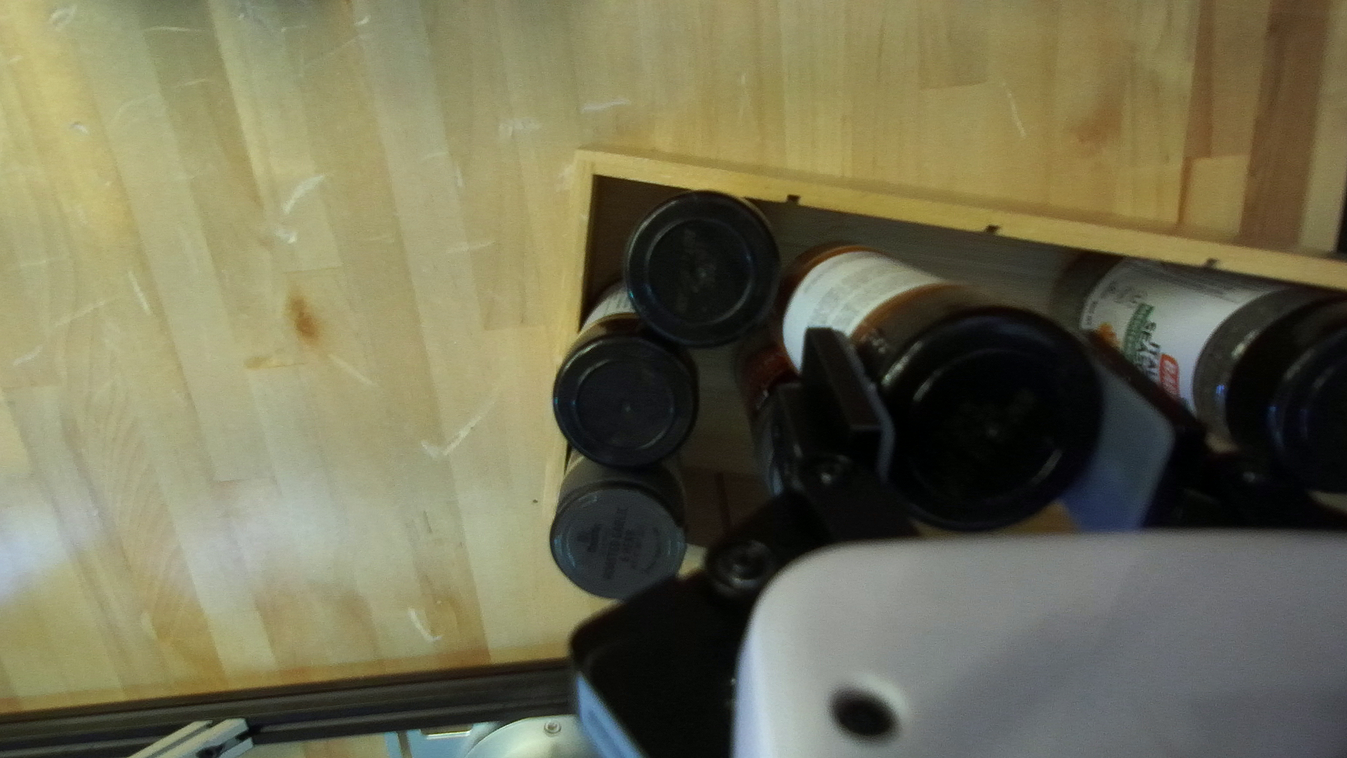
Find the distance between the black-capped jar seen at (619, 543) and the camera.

Estimated at 23.1cm.

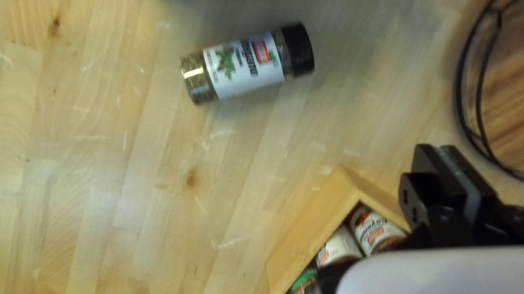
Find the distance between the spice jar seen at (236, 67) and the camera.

Estimated at 30.2cm.

